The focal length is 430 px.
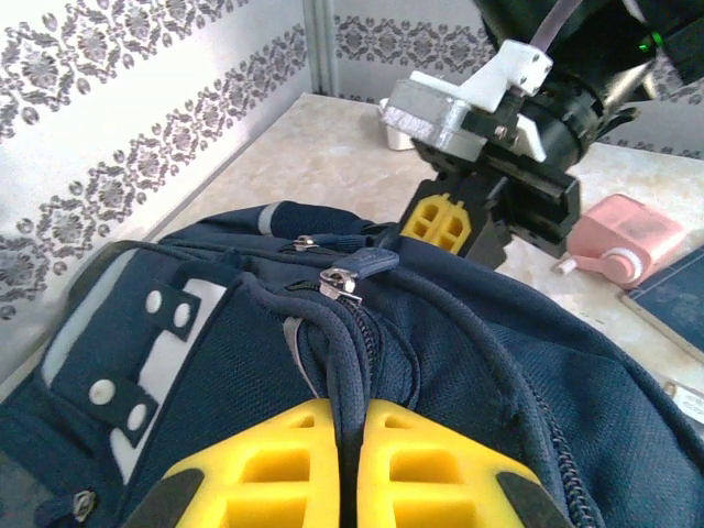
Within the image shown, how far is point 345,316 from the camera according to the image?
0.104 meters

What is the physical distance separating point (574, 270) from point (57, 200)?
521 mm

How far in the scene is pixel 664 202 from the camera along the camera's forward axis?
0.511 m

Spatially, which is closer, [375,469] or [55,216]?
[375,469]

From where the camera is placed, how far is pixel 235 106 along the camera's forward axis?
2.008 ft

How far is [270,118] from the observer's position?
69.4cm

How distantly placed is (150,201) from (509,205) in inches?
16.78

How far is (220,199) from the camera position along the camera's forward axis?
0.560 metres

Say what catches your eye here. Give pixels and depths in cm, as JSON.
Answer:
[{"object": "zip", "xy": [340, 282], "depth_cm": 11.9}]

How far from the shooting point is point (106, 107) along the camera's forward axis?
434mm

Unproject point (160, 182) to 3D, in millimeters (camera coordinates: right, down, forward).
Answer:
(-224, -104, 522)

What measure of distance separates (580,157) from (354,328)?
0.221m

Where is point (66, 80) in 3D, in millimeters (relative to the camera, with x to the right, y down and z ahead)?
(-254, -171, 391)

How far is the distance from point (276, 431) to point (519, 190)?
0.675 ft

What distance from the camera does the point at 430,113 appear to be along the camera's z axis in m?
0.196

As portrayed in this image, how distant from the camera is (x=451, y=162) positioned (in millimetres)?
252

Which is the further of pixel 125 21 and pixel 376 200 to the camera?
pixel 376 200

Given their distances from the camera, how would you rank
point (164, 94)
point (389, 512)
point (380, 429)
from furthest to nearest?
point (164, 94) > point (380, 429) > point (389, 512)
